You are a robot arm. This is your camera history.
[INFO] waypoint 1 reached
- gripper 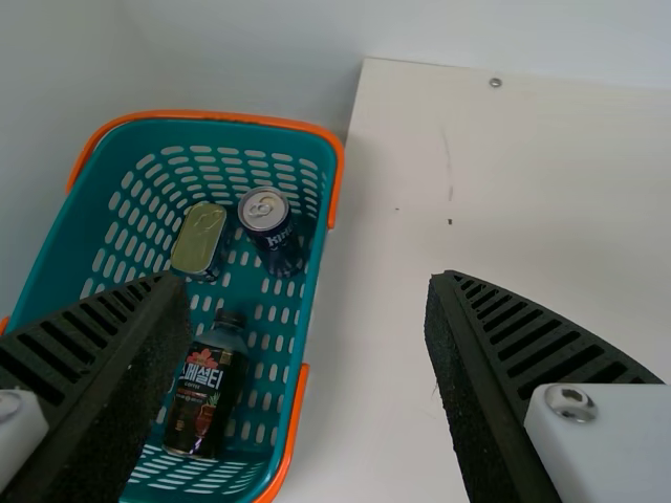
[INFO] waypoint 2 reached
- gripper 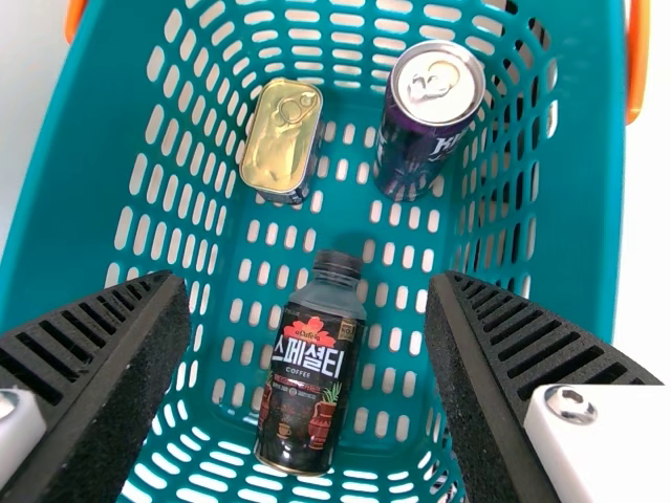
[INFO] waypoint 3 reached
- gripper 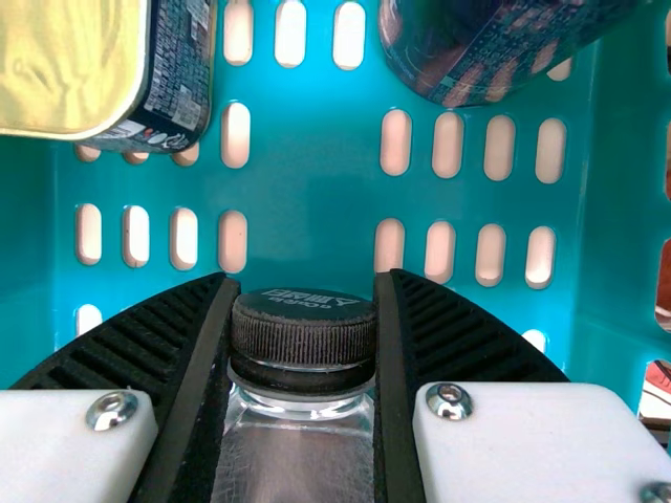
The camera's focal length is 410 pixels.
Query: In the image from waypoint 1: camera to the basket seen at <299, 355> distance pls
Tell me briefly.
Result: I'd estimate 32.7 cm.
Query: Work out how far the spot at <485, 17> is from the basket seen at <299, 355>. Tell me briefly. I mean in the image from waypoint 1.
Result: Around 42.2 cm.
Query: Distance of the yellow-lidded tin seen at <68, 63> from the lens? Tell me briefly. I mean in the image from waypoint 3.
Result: About 9.6 cm.
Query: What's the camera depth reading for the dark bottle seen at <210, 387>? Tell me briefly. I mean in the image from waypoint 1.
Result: The depth is 45.2 cm.
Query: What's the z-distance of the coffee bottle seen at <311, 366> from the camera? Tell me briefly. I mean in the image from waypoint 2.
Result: Around 29.4 cm.
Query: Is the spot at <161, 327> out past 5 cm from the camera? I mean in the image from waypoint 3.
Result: Yep.
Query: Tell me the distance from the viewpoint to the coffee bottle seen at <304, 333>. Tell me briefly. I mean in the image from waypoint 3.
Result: It's 9.8 cm away.
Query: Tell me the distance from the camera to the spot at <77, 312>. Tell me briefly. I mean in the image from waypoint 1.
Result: Its depth is about 9.2 cm.
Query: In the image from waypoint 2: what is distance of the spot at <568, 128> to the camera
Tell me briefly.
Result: It's 20.5 cm away.
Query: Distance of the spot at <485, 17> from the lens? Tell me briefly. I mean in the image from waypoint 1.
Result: Roughly 45.9 cm.
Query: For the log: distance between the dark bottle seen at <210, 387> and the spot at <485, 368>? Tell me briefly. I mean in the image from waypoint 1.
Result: It comes to 42.8 cm.
